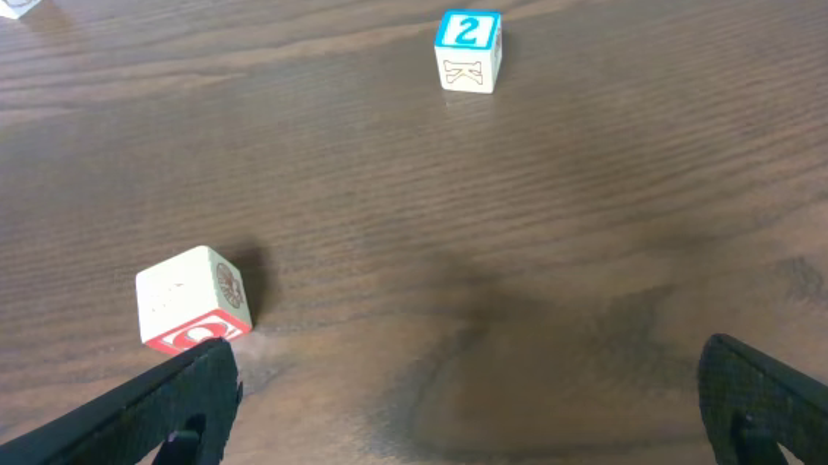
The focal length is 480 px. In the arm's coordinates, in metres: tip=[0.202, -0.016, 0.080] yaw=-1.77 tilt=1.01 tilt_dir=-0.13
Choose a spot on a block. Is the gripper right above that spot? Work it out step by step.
Block: at (193, 310)
Spot straight below the gripper: (490, 433)
Offset right in the picture ≈ -0.109 m
Offset up in the picture ≈ 0.038 m
Picture right, in the arm's axes = (cos(yaw), sin(yaw)) = (cos(-1.77), sin(-1.77)) = (-0.198, -0.980)
Picture up, in the arm's axes = (-sin(yaw), cos(yaw)) = (0.980, -0.198)
Move = offset right × picture right + offset up × picture up = -0.109 × (-0.198, -0.980) + 0.038 × (0.980, -0.198) = (0.059, 0.099) m
Goal = tip + move = (0.202, -0.016) + (0.059, 0.099) = (0.261, 0.083) m
Distance to move = √(0.059² + 0.099²) = 0.115 m
Lined up (within 0.02 m)? 0.115 ≥ 0.02, so no
